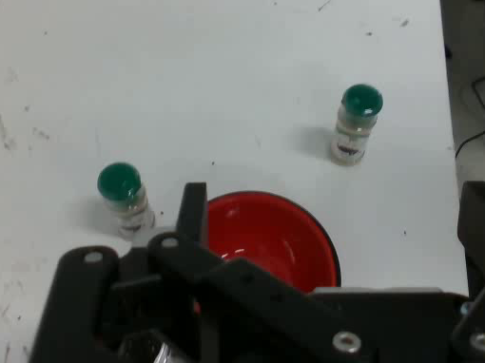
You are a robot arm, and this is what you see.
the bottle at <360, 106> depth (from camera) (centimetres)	52.7
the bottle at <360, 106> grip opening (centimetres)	3.4
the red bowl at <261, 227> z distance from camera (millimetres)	547
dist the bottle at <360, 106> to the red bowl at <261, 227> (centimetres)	14.7
